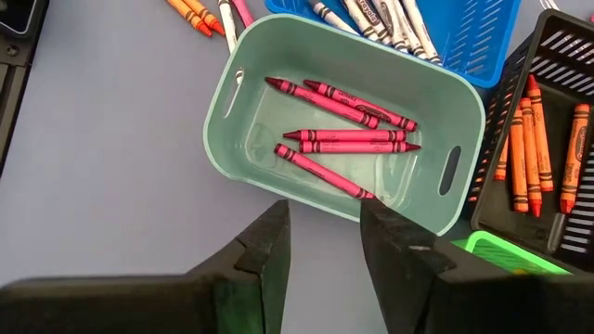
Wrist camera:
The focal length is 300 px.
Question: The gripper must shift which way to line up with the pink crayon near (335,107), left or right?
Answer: Right.

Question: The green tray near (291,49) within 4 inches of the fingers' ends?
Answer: No.

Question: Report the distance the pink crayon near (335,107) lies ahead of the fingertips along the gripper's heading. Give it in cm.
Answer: 13.2 centimeters.

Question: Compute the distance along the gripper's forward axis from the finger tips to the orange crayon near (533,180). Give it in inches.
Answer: 4.5 inches.

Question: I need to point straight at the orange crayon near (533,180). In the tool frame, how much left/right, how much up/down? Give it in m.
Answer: Right: 0.168 meters, down: 0.034 meters.

